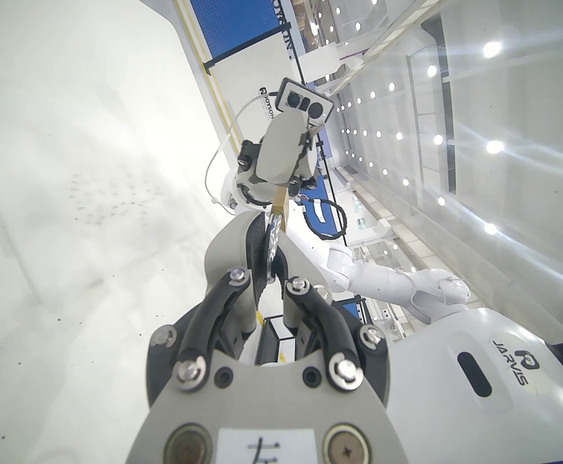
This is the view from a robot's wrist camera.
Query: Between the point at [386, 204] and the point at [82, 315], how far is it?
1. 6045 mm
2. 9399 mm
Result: 2. 9399 mm
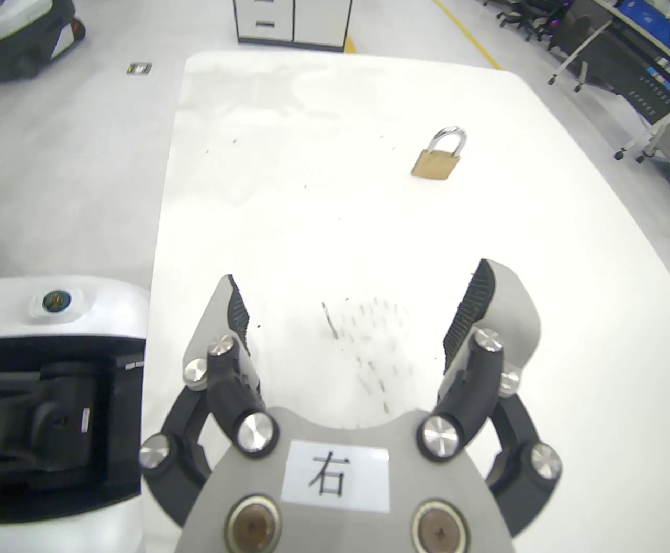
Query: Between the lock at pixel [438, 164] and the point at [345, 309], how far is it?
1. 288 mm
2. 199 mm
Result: 2. 199 mm
